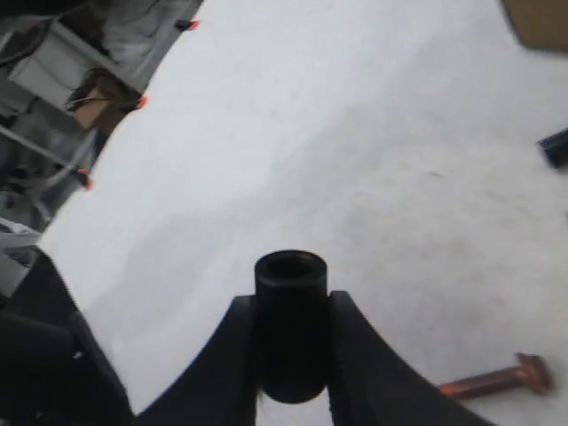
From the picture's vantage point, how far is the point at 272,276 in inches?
4.12

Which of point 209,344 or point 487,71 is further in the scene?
point 487,71

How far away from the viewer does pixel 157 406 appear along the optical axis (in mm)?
72

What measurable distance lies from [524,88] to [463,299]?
0.551ft

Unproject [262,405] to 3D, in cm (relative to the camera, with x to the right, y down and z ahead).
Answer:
(-1.7, 15.5, 32.3)

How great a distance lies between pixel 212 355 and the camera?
8.7cm

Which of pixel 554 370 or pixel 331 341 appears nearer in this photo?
pixel 331 341

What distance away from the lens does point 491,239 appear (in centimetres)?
28.6

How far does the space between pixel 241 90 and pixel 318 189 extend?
0.247 metres

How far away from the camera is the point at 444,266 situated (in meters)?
0.295

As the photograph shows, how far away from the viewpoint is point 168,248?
0.498 metres

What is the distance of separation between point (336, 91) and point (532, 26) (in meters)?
0.184

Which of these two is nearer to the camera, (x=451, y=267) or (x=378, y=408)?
(x=378, y=408)

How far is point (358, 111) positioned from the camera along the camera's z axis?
426 millimetres

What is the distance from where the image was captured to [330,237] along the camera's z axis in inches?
14.40

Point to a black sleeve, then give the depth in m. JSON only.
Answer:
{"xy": [292, 343], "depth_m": 0.103}

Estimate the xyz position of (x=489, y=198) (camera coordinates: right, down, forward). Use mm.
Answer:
(140, 3, 301)

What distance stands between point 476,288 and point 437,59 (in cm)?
22.1
